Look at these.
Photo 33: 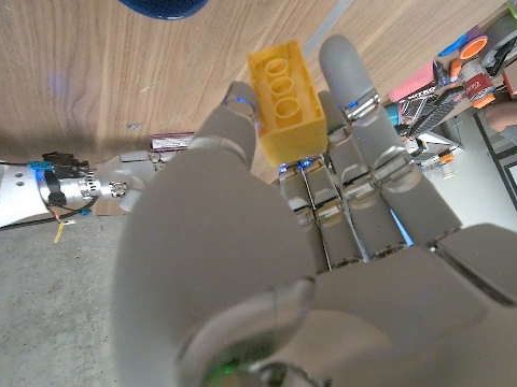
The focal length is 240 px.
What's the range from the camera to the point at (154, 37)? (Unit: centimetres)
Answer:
33.5
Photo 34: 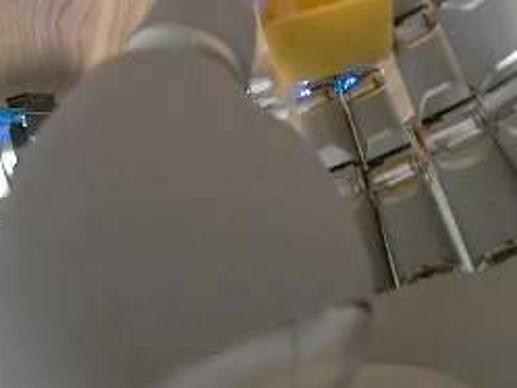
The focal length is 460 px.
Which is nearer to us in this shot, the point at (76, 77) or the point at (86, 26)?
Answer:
point at (86, 26)
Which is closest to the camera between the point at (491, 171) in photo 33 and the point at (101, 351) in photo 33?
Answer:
point at (101, 351) in photo 33
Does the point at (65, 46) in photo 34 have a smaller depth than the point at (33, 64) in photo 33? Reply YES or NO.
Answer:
NO
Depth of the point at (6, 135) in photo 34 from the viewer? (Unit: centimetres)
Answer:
45.0
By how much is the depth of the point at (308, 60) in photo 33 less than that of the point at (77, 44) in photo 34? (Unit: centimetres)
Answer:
7.3
